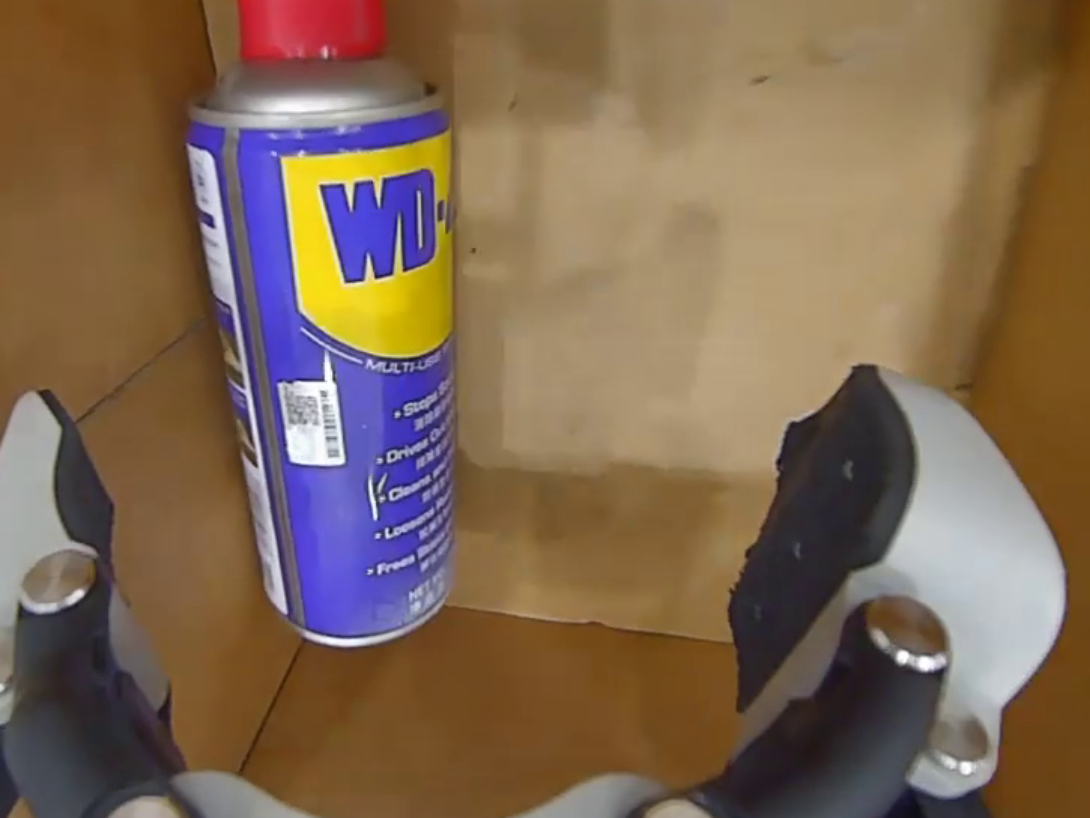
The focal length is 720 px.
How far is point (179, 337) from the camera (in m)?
0.20
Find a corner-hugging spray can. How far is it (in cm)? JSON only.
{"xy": [319, 146], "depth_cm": 15.3}
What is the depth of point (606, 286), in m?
0.22
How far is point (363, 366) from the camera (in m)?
0.18
